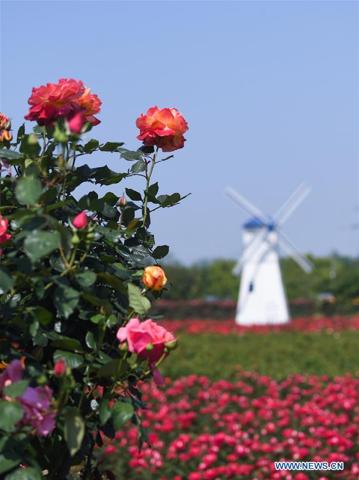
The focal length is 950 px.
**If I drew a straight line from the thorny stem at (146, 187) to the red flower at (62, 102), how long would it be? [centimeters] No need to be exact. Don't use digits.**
Thirty centimetres.

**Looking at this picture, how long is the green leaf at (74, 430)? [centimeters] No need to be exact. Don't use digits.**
Seven centimetres.

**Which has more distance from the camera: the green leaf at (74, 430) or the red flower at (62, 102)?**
The red flower.

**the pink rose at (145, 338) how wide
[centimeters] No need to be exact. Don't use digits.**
Eight centimetres.

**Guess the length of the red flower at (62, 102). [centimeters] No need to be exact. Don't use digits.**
Twelve centimetres.

